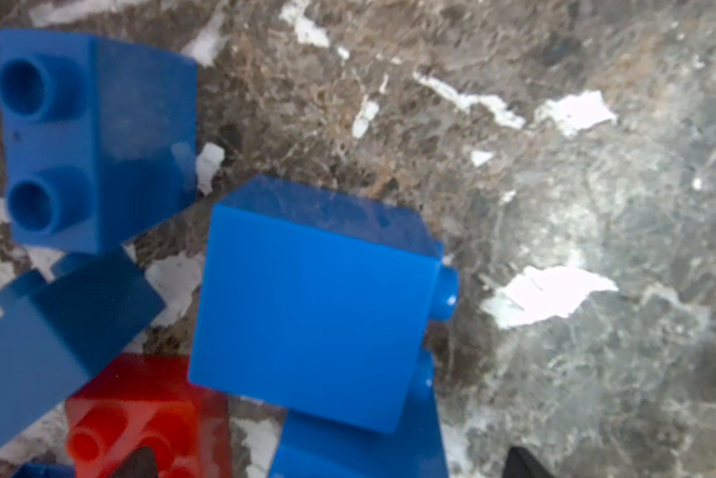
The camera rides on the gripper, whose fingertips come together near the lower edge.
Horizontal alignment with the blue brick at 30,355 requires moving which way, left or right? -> The blue brick at 30,355? left.
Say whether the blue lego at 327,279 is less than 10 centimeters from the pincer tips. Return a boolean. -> true
